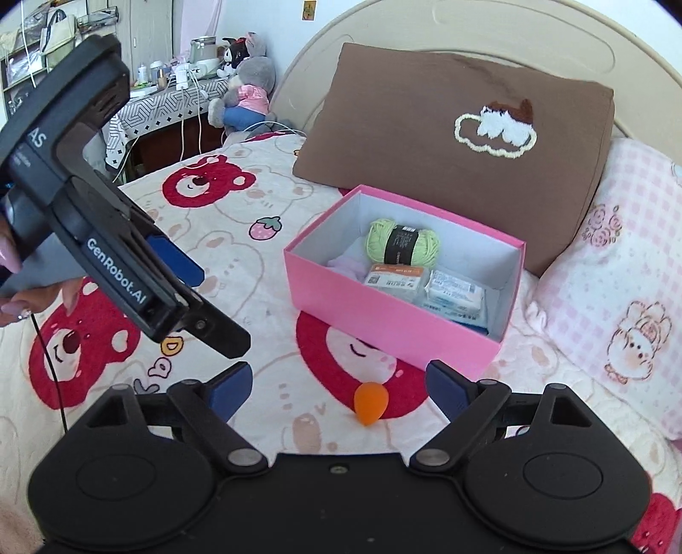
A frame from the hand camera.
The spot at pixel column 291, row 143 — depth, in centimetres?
Its depth is about 85.9 cm.
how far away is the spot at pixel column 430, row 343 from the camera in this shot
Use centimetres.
About 35.3 cm from the camera.
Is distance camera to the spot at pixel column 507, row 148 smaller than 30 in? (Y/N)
Y
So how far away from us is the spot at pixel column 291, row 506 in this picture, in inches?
It's about 1.8 in away.
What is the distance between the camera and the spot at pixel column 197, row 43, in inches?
It's roughly 40.1 in from the lens.
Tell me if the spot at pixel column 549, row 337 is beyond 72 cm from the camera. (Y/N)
N
